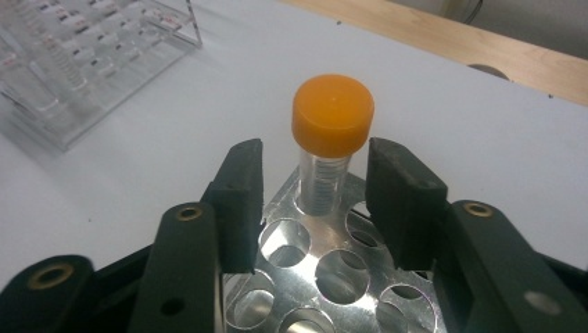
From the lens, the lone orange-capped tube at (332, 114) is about 7.5 cm away.
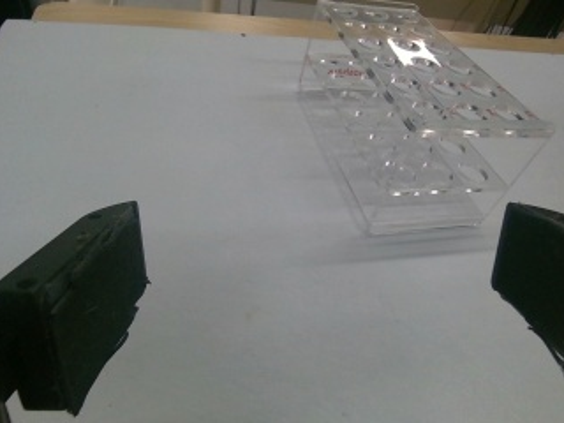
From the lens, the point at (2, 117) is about 23.4 cm away.
